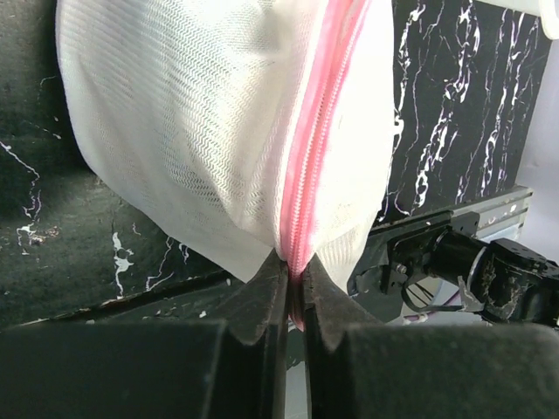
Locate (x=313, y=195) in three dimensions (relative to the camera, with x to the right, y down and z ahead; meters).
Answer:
(0.011, -0.004, 0.118)

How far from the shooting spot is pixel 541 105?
0.56 meters

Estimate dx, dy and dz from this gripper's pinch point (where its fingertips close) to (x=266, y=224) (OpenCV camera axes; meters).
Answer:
(-0.010, -0.014, -0.025)

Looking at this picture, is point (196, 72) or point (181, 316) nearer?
point (196, 72)

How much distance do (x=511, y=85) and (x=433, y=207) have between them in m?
0.20

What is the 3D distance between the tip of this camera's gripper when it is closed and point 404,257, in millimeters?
311

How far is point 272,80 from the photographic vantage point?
0.12 m

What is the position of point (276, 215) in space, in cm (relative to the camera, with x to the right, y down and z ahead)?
(-0.1, 0.2, 11.9)

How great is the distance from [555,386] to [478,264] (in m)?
0.43

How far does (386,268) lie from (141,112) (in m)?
0.34

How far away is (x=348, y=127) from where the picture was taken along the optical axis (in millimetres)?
130

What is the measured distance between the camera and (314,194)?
118 millimetres

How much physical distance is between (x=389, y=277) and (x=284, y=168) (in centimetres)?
34.0

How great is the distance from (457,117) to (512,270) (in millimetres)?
177

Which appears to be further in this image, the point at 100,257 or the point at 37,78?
the point at 100,257

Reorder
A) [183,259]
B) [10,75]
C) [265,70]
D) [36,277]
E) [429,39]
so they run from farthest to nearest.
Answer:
1. [429,39]
2. [183,259]
3. [36,277]
4. [10,75]
5. [265,70]

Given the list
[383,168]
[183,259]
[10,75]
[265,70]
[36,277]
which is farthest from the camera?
[183,259]

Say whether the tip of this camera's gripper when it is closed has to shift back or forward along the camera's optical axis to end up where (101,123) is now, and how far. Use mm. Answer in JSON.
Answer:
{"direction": "forward", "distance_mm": 23}

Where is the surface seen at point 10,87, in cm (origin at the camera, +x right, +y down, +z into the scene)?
(-12.2, -5.5, 17.7)

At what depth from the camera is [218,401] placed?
37 millimetres

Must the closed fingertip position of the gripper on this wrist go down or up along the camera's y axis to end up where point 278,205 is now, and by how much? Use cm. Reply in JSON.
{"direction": "up", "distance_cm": 2.0}

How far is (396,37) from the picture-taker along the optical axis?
0.32 meters

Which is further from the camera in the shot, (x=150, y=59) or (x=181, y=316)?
(x=181, y=316)

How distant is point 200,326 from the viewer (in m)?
0.04

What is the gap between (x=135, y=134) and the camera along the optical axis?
0.16 m

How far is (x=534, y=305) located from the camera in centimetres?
35.4

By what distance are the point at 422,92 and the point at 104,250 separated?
1.026 ft
